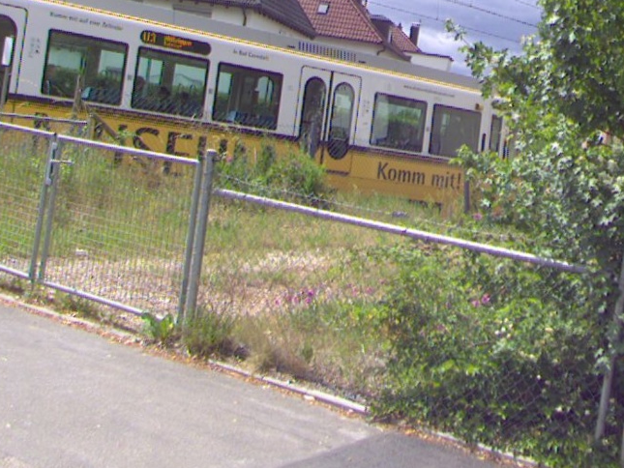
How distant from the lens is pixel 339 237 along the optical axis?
12123 millimetres

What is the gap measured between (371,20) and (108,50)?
4266 centimetres

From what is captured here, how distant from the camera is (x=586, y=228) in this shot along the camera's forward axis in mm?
4478

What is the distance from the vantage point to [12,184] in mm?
10743

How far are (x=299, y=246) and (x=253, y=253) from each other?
91 cm

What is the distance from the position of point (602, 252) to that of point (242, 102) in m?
17.8

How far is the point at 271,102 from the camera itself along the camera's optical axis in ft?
66.5

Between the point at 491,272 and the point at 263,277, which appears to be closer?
the point at 491,272

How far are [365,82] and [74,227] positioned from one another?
12.5m

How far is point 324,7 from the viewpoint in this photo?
190 ft

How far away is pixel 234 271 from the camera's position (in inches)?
349

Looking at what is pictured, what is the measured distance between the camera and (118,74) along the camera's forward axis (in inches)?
731

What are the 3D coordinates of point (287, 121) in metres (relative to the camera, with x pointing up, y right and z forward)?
(2.33, -0.48, 20.43)

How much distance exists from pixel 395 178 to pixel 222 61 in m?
4.93

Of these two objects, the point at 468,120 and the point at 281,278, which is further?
the point at 468,120

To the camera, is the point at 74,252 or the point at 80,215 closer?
the point at 74,252

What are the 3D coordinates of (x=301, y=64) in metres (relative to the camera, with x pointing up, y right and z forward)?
(3.52, -0.21, 20.50)

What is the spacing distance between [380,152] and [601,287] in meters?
17.6

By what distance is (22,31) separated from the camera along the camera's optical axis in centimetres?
1767

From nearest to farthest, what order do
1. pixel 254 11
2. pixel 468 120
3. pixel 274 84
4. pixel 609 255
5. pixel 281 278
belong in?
pixel 609 255, pixel 281 278, pixel 274 84, pixel 468 120, pixel 254 11

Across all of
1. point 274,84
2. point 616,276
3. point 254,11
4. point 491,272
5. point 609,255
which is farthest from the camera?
point 254,11

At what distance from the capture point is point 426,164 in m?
22.4

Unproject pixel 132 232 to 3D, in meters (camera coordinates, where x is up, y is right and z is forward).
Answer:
(0.03, -1.73, 9.70)
